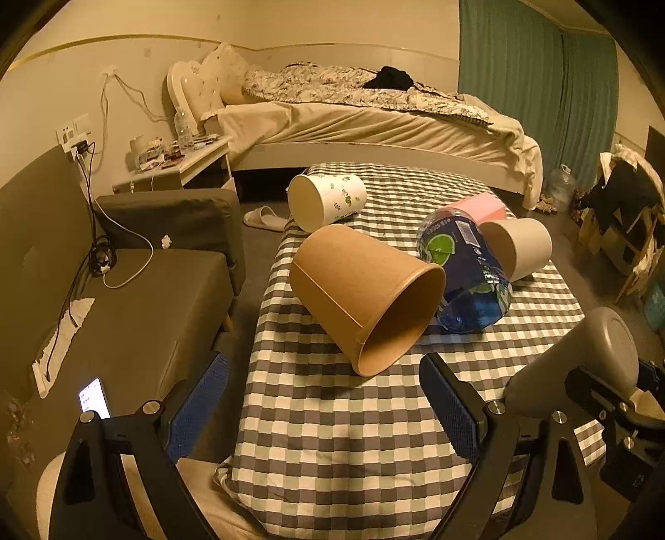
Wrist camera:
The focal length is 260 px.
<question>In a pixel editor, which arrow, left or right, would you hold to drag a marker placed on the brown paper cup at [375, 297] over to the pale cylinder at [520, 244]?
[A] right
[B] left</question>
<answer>A</answer>
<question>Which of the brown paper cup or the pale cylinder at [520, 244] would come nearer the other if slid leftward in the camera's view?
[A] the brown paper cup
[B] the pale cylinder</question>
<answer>B</answer>
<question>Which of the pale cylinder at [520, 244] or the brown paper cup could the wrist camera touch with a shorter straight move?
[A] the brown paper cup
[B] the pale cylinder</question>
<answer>A</answer>
